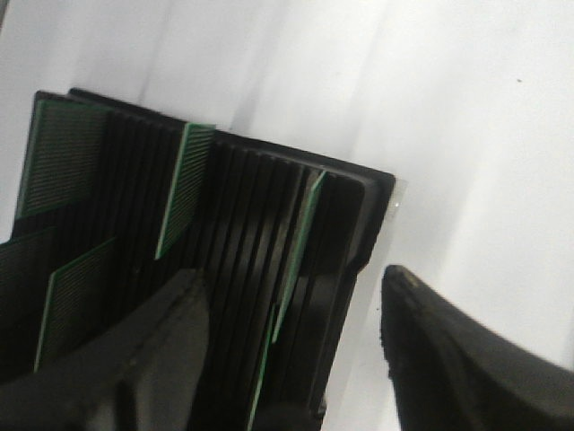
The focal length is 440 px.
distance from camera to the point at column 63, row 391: 0.06 m.
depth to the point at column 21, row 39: 0.39 m.
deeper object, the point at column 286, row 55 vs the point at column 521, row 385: The point at column 286, row 55.
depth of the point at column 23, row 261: 0.29 m.
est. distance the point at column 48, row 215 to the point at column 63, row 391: 0.28 m.
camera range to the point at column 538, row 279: 0.22 m.
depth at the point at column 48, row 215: 0.31 m.
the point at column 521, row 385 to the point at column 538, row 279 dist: 0.18 m.
